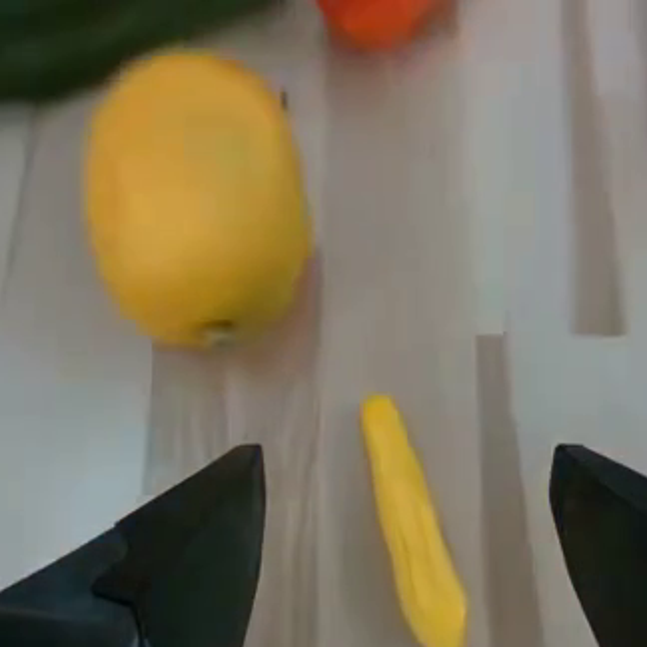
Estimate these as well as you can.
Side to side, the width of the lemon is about 2 in.
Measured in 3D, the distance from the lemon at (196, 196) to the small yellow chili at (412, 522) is 4 in.
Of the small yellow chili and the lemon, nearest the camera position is the lemon.
